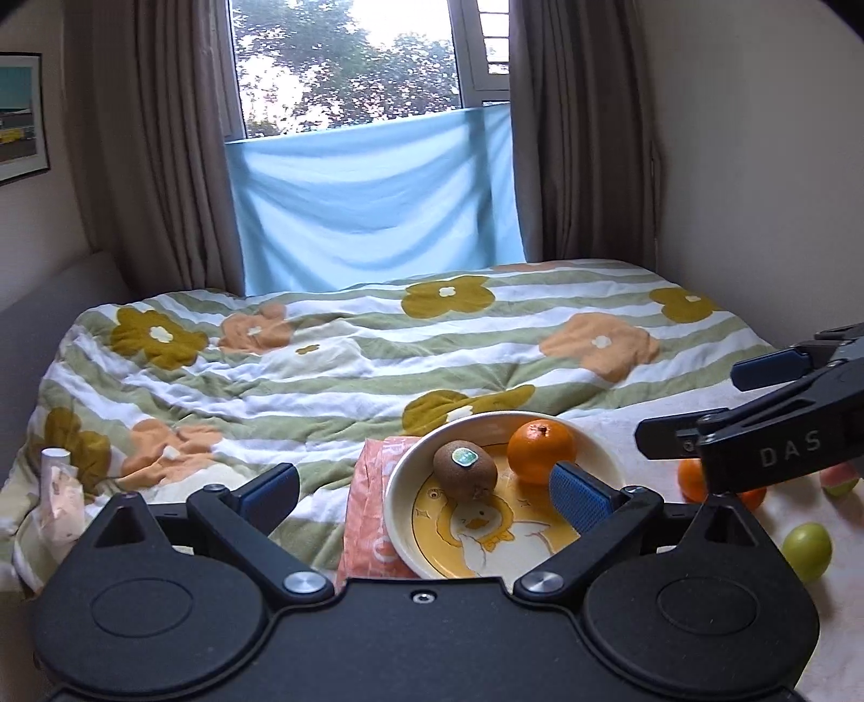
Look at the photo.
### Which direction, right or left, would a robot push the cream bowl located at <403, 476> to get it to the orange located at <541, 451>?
right

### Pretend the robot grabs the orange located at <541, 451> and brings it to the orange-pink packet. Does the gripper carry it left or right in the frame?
left

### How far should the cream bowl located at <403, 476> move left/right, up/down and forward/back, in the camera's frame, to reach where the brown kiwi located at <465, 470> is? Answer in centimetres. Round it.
right: 5 / up: 1 / back: 2

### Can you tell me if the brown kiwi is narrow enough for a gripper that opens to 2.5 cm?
No

